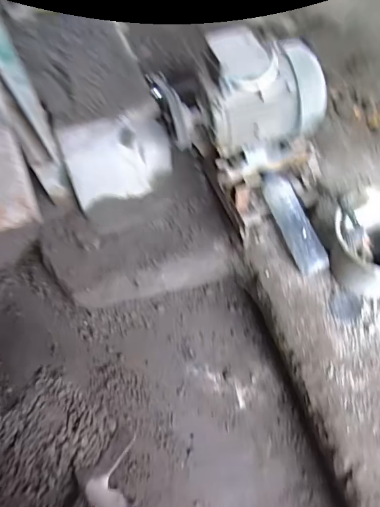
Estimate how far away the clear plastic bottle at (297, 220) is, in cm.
112.9
